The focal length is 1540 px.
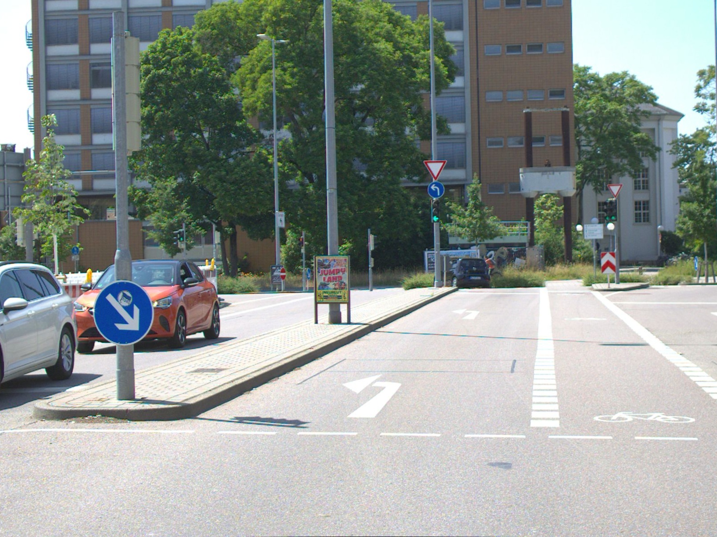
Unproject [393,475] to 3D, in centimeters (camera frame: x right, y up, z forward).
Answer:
(24, -141, 1054)

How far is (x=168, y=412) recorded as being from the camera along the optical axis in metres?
13.7

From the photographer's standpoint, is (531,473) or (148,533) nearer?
(148,533)

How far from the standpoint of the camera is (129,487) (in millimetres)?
10026

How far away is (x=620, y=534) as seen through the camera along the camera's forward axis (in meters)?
8.35

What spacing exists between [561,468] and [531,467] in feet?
0.73

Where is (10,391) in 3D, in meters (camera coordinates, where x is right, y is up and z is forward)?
(-3.61, -1.27, 15.94)

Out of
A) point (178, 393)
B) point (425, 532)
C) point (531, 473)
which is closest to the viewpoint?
point (425, 532)

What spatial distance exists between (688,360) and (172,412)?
9621mm

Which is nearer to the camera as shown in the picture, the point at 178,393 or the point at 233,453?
the point at 233,453

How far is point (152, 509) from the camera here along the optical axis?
30.4 feet

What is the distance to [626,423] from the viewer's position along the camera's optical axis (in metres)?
13.5

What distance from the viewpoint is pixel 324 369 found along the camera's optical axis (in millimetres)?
19556

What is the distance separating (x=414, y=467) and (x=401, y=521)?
6.82 feet

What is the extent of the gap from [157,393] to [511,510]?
248 inches

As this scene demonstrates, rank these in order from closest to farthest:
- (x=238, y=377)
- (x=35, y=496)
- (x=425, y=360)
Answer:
(x=35, y=496)
(x=238, y=377)
(x=425, y=360)

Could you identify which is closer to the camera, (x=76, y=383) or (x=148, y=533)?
(x=148, y=533)

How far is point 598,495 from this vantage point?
31.7 feet

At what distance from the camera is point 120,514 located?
906 centimetres

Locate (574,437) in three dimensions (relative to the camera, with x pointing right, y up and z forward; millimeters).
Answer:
(1771, -1383, 12584)

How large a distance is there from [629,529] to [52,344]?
10.1m

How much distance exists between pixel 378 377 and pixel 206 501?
8941 millimetres

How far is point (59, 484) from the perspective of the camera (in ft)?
33.1
